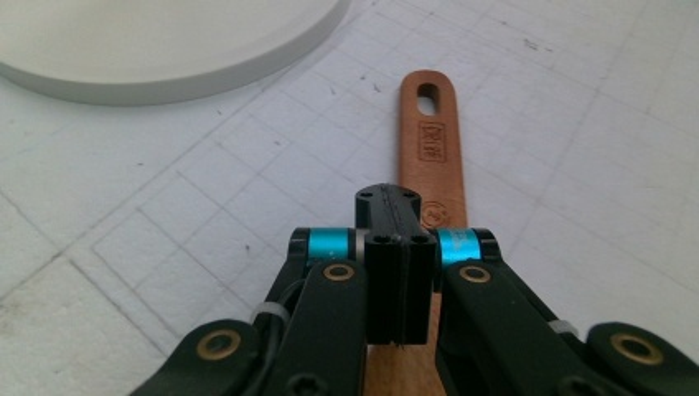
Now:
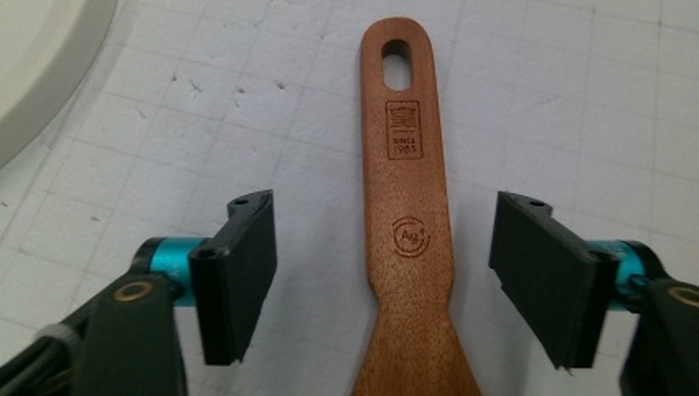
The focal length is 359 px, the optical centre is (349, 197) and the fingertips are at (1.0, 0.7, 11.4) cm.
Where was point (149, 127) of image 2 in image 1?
[335, 101]
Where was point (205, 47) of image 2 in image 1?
[391, 67]
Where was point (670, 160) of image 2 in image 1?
out of view
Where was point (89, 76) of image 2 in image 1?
[304, 58]
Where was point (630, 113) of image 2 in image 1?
out of view
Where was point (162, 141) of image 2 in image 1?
[342, 112]
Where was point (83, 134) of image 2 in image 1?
[288, 90]
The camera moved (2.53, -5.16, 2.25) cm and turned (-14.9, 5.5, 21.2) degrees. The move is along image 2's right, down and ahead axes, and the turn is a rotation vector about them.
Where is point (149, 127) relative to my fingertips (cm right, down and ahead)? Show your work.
Match in image 1: (335, 101)
Lens distortion: small
Corrected for the turn = (335, 101) rotated by (14.9, -5.5, -21.2) degrees = (241, 11)
Disparity in y = 11 - 127 = -116 px
Pixels from centre = 11 - 197 = -186 px
Depth = (focal length * move down - pixels from centre * move ahead) / disparity = (359 * (-5.16) - (-186) * 2.25) / (-116) = (-1852.44 - (-418.5)) / (-116) = -1433.94 / (-116) = 12.4 cm
Right of the camera = (x - centre x) * depth / focal length = (149 - 349) * 12.4 / 359 = -6.9 cm
Down from the camera = (y - centre y) * depth / focal length = (127 - 197) * 12.4 / 359 = -2.4 cm
From the fingertips = (right, down, depth) - fingertips = (-6.9, -2.4, 12.4) - (1.0, 0.7, 11.4) = (-7.9, -3.1, 1.0) cm
Between the fingers? no
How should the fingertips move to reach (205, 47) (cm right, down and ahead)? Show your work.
Match in image 1: (391, 67)
Lens distortion: small
Corrected for the turn = (391, 67) rotated by (14.9, -5.5, -21.2) degrees = (285, -51)
Disparity in y = -51 - 47 = -98 px
Pixels from centre = -51 - 197 = -248 px
Depth = (focal length * move down - pixels from centre * move ahead) / disparity = (359 * (-5.16) - (-248) * 2.25) / (-98) = (-1852.44 - (-558)) / (-98) = -1294.44 / (-98) = 13.2 cm
Right of the camera = (x - centre x) * depth / focal length = (205 - 349) * 13.2 / 359 = -5.3 cm
Down from the camera = (y - centre y) * depth / focal length = (47 - 197) * 13.2 / 359 = -5.5 cm
From the fingertips = (right, down, depth) - fingertips = (-5.3, -5.5, 13.2) - (1.0, 0.7, 11.4) = (-6.3, -6.2, 1.8) cm
Between the fingers? no
